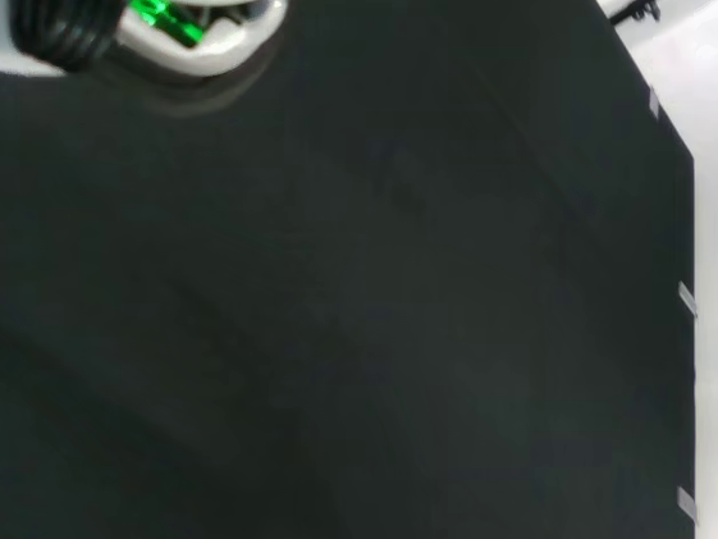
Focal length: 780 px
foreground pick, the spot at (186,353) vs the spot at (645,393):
spot at (186,353)
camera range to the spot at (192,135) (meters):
0.413
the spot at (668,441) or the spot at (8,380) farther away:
spot at (668,441)
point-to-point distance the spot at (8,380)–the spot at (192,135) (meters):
0.162
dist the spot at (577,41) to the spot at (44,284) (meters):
0.679
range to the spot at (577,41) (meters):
0.845
